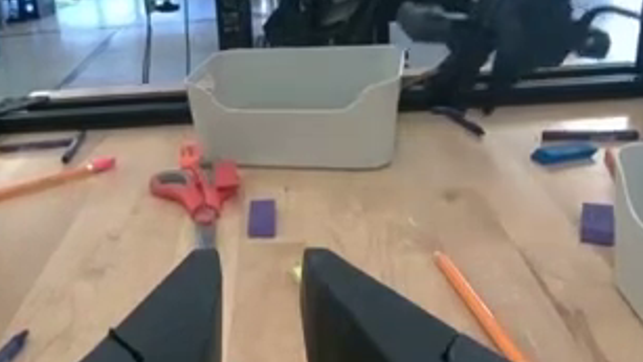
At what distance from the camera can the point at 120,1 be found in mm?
4200

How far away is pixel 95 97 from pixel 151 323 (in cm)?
76.5

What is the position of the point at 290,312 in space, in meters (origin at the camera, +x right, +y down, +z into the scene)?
(-0.021, 0.079, 0.412)

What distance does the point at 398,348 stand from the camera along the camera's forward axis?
0.244ft

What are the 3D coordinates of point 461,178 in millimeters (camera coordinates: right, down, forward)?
(111, -2, 587)

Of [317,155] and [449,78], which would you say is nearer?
[317,155]

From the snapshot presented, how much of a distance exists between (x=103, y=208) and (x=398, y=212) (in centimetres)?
24.0

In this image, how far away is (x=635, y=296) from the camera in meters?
0.407

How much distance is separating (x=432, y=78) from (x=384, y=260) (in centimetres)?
34.6

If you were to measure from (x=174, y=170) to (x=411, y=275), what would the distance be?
0.256 m

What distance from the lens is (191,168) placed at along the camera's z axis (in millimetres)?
606

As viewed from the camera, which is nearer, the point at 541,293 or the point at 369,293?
the point at 369,293

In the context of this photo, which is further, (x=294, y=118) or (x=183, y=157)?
(x=183, y=157)

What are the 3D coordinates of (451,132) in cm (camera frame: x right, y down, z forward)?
(12.1, -4.7, 68.8)

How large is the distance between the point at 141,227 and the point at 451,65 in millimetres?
397

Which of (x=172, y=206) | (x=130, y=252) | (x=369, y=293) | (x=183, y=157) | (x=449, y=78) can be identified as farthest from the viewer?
(x=449, y=78)

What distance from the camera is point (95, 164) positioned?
62.9 centimetres

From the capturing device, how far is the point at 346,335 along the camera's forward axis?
8.3cm

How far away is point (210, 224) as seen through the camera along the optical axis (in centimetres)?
51.8

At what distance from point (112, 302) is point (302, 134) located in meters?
0.230

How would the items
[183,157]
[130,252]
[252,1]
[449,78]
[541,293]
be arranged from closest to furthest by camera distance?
1. [541,293]
2. [130,252]
3. [183,157]
4. [449,78]
5. [252,1]

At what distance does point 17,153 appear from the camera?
673 millimetres

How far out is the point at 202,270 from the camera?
0.310 ft
